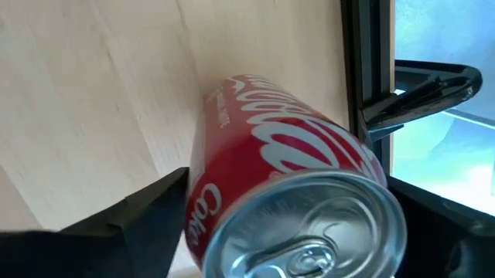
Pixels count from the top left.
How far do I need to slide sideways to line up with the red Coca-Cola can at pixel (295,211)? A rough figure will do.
2 mm right.
